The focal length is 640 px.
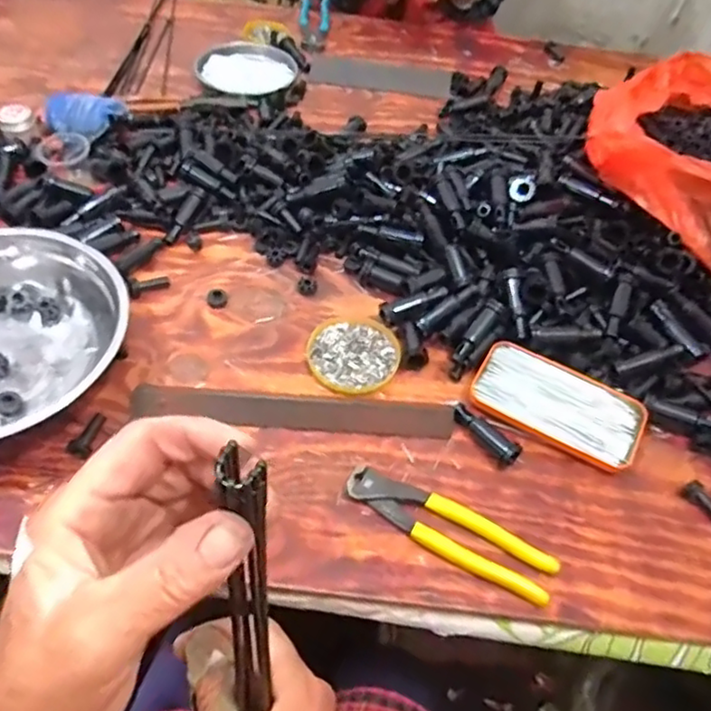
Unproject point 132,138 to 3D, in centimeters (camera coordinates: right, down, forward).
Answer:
(-26.1, -25.3, 74.9)

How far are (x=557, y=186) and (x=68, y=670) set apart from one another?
2.031 feet

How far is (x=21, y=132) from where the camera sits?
2.430ft

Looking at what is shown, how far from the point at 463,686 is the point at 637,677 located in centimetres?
29.8

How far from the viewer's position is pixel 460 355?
57.8cm

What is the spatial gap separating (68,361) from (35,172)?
27.1 cm

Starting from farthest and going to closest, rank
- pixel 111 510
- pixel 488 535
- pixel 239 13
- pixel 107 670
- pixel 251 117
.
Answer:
pixel 239 13 → pixel 251 117 → pixel 488 535 → pixel 111 510 → pixel 107 670

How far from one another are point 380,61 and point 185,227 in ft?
1.585

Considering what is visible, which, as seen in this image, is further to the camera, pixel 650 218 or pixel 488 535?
pixel 650 218

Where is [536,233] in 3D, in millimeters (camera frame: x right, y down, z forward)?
(182, -122, 644)

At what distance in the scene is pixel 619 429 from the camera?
1.830 ft

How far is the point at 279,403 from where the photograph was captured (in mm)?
550

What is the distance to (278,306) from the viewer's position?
62.8cm

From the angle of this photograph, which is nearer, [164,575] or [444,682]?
[164,575]

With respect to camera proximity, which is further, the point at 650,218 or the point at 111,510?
the point at 650,218

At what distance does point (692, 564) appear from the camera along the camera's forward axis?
495mm

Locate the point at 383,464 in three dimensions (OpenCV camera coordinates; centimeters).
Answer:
(2.4, 9.0, 53.0)

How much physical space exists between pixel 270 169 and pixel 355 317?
21.2 cm

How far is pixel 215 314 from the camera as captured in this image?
2.021 feet

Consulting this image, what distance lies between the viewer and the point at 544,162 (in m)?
0.703

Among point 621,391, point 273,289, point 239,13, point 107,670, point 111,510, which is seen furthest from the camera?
point 239,13

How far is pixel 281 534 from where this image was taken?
0.484 metres

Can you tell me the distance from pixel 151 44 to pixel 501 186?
58.9 centimetres
